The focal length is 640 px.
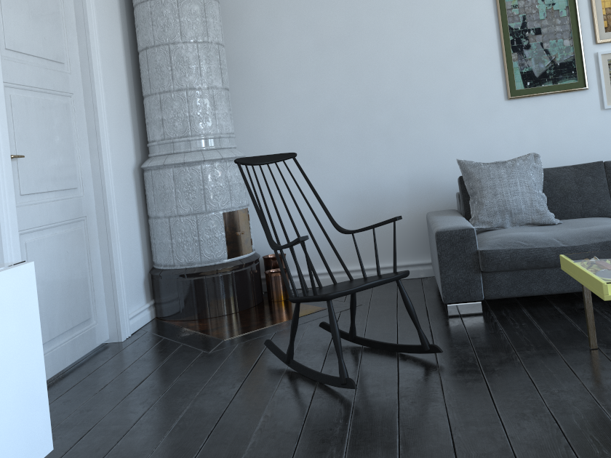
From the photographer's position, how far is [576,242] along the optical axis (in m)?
3.46

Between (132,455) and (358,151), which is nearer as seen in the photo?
(132,455)

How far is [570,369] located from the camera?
2640mm

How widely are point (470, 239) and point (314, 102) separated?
1.75 metres

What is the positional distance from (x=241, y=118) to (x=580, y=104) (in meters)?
2.47

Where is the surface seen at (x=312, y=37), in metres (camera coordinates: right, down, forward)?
(0.05, -1.42, 4.64)

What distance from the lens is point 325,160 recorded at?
474 centimetres

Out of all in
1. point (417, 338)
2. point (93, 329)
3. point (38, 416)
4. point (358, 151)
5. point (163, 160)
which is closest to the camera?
point (38, 416)

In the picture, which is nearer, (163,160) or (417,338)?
(417,338)

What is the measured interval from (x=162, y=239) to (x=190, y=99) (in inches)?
37.4

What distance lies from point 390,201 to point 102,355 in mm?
2206

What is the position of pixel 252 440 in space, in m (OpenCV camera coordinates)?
(-0.18, 0.73, 2.38)

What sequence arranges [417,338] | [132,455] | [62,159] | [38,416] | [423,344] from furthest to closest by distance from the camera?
[62,159] → [417,338] → [423,344] → [132,455] → [38,416]

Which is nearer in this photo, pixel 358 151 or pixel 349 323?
pixel 349 323

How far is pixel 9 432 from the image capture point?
6.51ft

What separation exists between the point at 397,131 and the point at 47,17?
2454mm

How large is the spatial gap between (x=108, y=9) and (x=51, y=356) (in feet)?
7.24

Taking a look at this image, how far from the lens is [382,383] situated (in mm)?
2758

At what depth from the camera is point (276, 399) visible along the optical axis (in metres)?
2.73

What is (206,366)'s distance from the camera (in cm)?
329

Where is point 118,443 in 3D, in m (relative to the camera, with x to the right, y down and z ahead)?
(-0.68, 0.78, 2.50)

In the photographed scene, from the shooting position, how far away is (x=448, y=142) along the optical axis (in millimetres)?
4597

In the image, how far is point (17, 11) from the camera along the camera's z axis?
318cm
